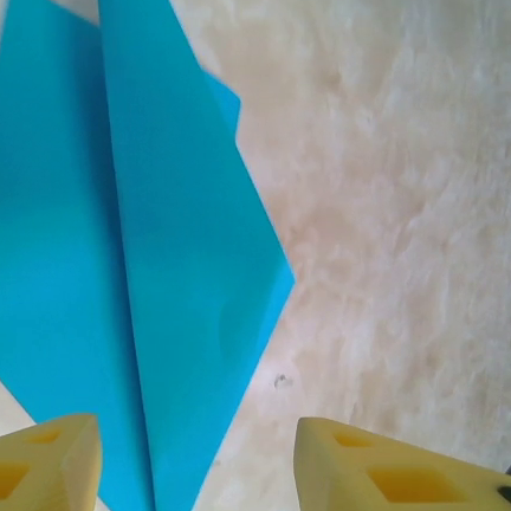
> Teleop check — nudging the hand 10 cm forward, would it still be short of the thin teal-blue paper sheet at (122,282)? Answer in JSON.
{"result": false}
> Estimate the left/right move needed to align the gripper with the thin teal-blue paper sheet. Give it in centimetres. Answer in JSON. Use signs: + is right.
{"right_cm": -2.7}
